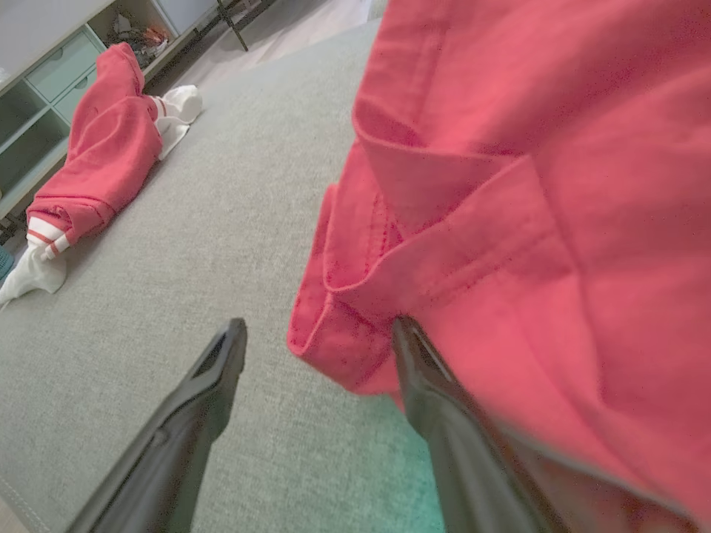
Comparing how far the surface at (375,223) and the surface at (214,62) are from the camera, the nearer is the surface at (375,223).
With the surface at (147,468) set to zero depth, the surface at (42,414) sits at 5.2 inches.
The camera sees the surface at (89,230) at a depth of 10.7 inches.
